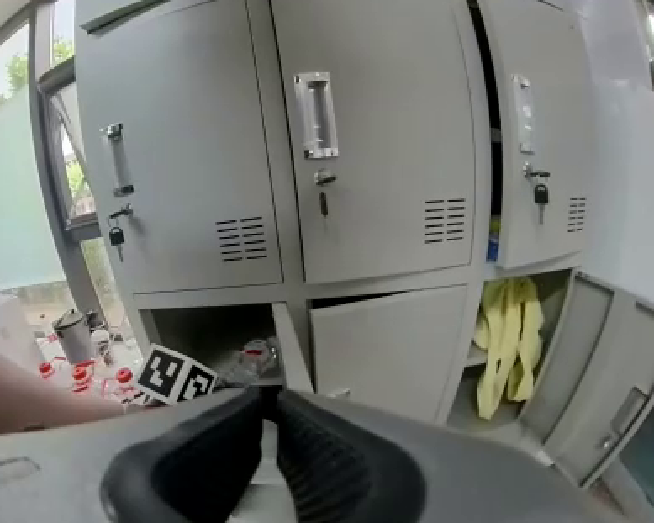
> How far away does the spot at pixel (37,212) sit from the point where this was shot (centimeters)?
84.8 centimeters
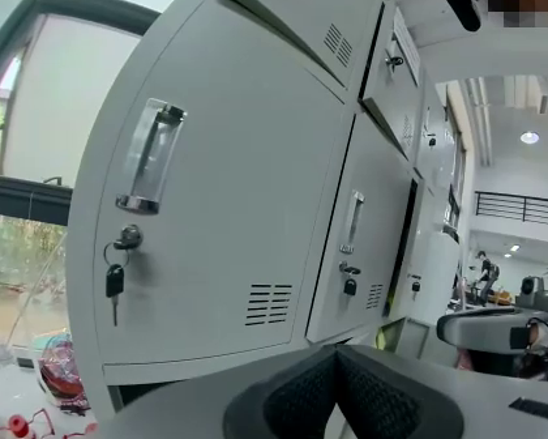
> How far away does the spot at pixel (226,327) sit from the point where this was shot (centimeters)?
23.6 centimeters
